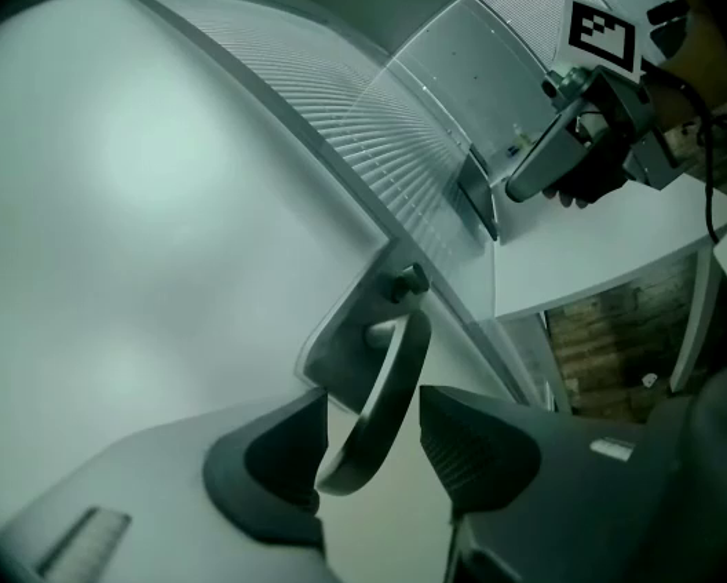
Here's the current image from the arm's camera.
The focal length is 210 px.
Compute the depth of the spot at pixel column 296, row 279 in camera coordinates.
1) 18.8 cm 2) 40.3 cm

1) 18.8 cm

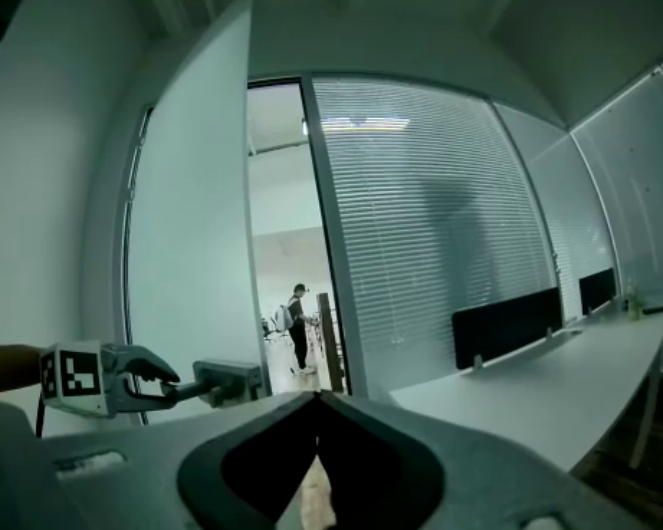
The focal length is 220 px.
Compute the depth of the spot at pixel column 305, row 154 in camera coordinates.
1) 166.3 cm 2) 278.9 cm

2) 278.9 cm

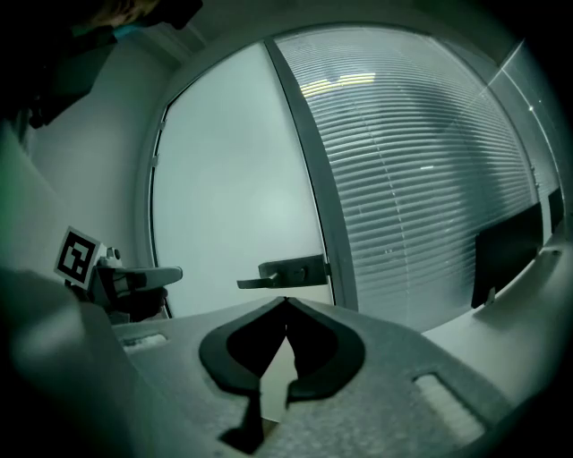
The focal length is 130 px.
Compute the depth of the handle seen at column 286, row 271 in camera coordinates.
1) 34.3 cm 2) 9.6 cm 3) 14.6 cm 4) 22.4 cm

1) 34.3 cm

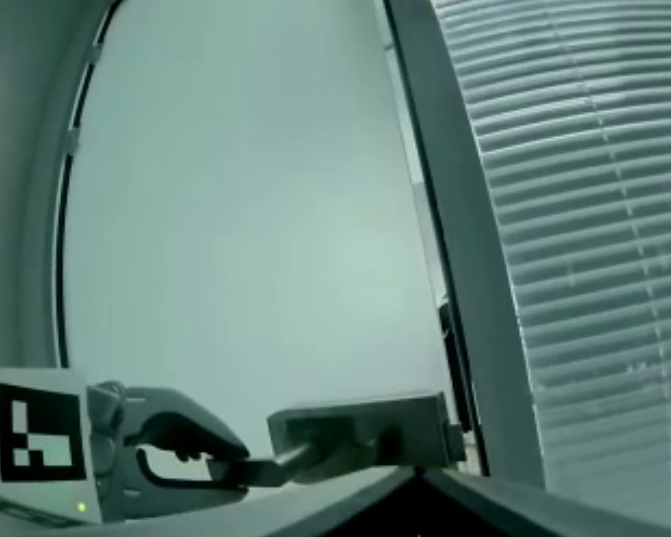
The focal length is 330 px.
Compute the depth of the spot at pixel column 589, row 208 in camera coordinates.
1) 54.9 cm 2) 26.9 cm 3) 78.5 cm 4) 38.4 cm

2) 26.9 cm

